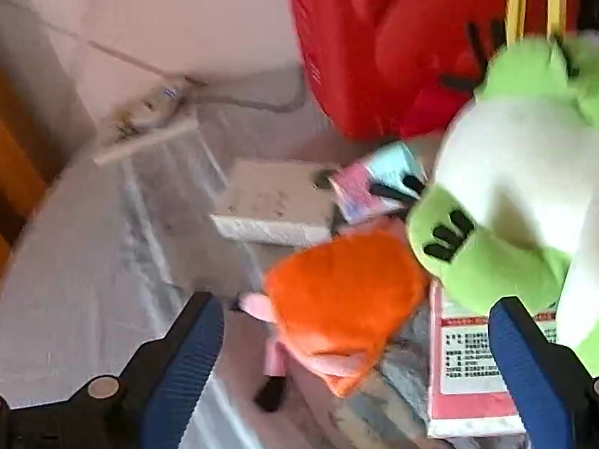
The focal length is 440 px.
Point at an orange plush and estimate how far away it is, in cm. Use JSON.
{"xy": [347, 309], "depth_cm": 23.3}
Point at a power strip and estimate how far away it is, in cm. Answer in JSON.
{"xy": [148, 124], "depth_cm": 48.3}
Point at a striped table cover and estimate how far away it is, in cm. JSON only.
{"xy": [120, 273], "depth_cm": 35.7}
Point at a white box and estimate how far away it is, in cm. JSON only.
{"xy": [276, 202], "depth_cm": 35.0}
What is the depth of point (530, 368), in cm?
8.0
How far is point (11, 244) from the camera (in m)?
0.529
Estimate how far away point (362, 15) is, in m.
0.329
